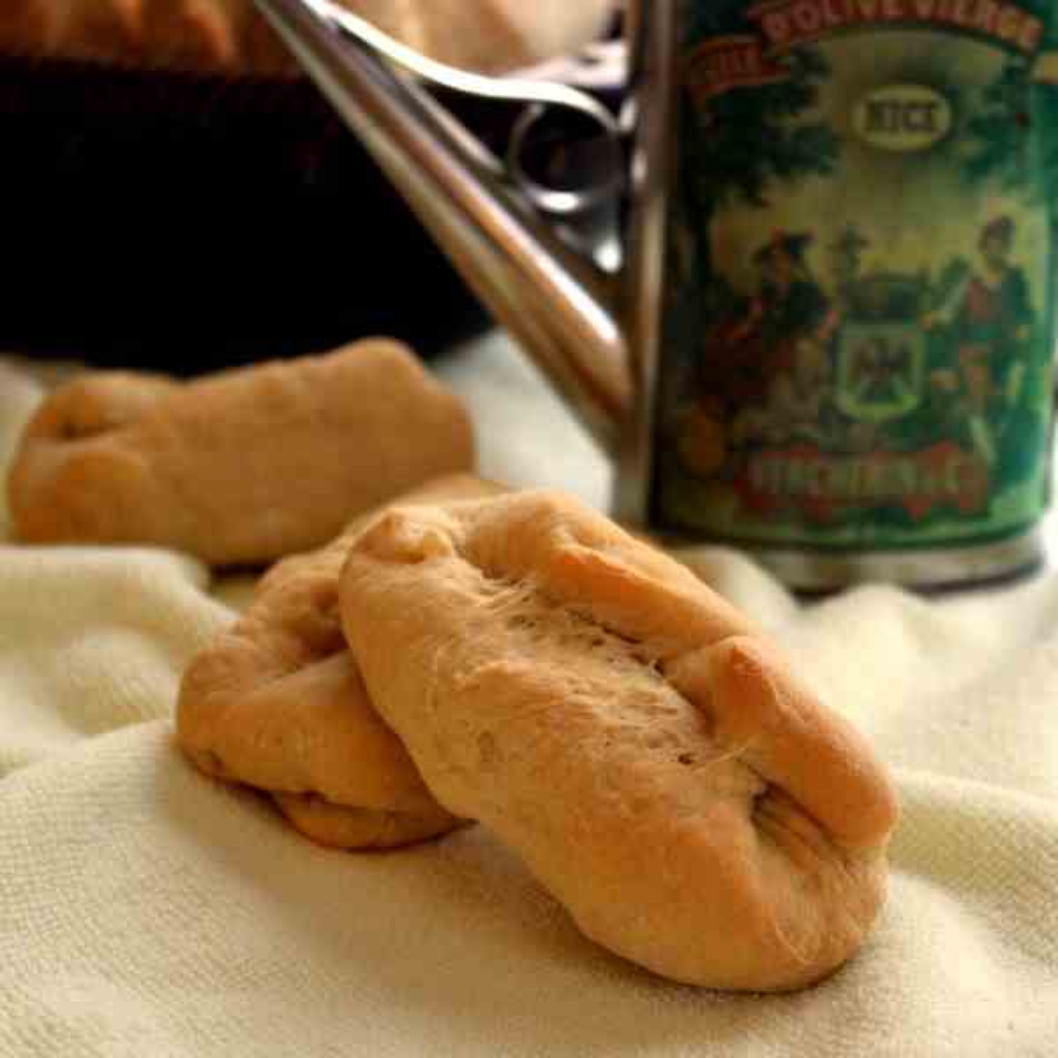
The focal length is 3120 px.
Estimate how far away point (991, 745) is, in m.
0.57
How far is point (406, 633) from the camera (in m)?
0.51
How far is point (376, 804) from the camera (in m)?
0.52
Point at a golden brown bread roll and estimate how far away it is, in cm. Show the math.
Position in the image: (621, 737)
Edges: (372, 526), (859, 938)
Size in the image = sqrt((859 - 372)**2 + (938 - 526)**2) = 638 px
Physical size ~ 10.0 cm
Distance = focal length * physical size / size in the image = 3120 * 10.0 / 638 = 48.9 cm
